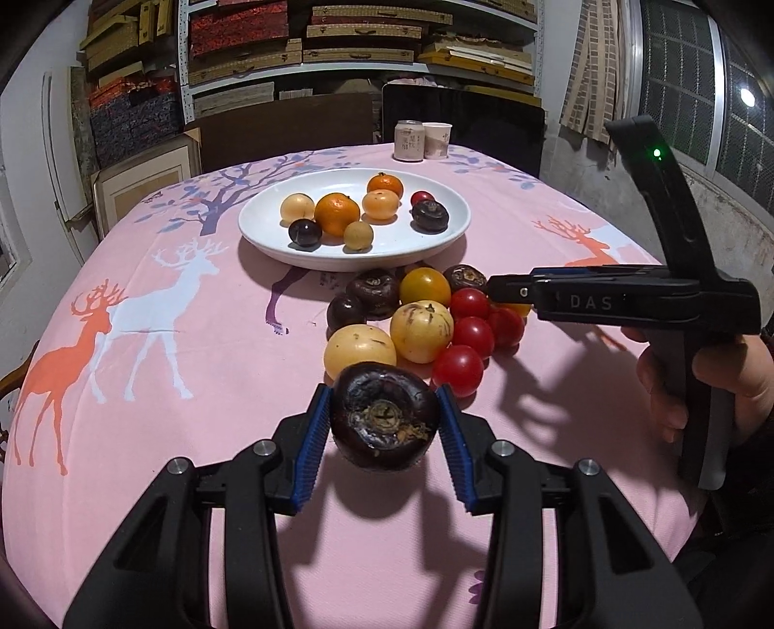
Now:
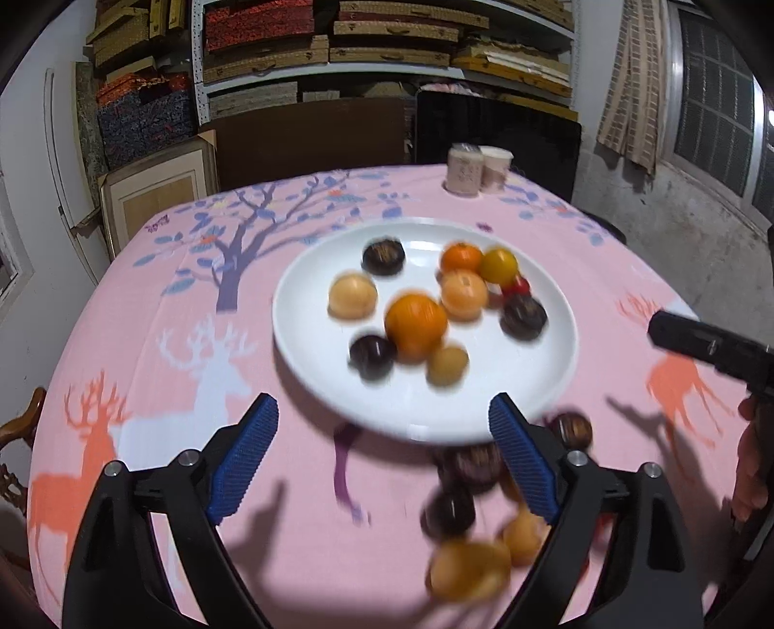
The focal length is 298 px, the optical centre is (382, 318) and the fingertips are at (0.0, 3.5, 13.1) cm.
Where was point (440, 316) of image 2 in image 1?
[353, 206]
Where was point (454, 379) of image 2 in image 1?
[363, 246]
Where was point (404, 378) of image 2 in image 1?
[326, 248]
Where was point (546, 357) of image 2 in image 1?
[441, 235]
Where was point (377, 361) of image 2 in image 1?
[304, 233]
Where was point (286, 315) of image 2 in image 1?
[249, 220]
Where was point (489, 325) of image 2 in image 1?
[401, 222]
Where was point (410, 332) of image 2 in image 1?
[329, 214]
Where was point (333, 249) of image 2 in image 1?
[288, 187]
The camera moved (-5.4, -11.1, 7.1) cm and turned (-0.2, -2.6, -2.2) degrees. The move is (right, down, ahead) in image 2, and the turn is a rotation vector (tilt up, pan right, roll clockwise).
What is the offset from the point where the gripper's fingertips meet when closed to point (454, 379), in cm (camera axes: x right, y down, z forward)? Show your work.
Match in image 1: (363, 246)
Lens distortion: small
Corrected for the turn = (363, 246) rotated by (0.2, 2.6, 2.2) degrees = (379, 245)
Parallax in y = 245 - 379 = -134 px
Pixels from centre = 245 - 318 = -73 px
Depth = (focal length × move down - pixels from centre × move ahead) / parallax = (298 × (-11.1) - (-73) × 7.1) / (-134) = (-3307.8 - (-518.3)) / (-134) = -2789.5 / (-134) = 20.8 cm
Right of the camera ≈ 5.2 cm
Down from the camera ≈ 4.4 cm
Offset = (right, down, depth) - fingertips = (5.2, 4.4, 20.8) - (0.0, 3.5, 13.1) = (5.2, 0.9, 7.7) cm
Would the fingertips close on that exact spot? no
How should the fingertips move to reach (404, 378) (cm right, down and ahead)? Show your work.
Match in image 1: (326, 248)
Lens distortion: small
Corrected for the turn = (326, 248) rotated by (0.2, 2.6, 2.2) degrees = (343, 246)
Parallax in y = 246 - 378 = -132 px
Pixels from centre = 246 - 318 = -72 px
Depth = (focal length × move down - pixels from centre × move ahead) / parallax = (298 × (-11.1) - (-72) × 7.1) / (-132) = (-3307.8 - (-511.2)) / (-132) = -2796.6 / (-132) = 21.2 cm
Right of the camera = (x - centre x) × depth / focal length = (404 - 382) × 21.2 / 298 = 1.6 cm
Down from the camera = (y - centre y) × depth / focal length = (378 - 318) × 21.2 / 298 = 4.3 cm
Offset = (right, down, depth) - fingertips = (1.6, 4.3, 21.2) - (0.0, 3.5, 13.1) = (1.6, 0.8, 8.1) cm
Would the fingertips close on that exact spot? no
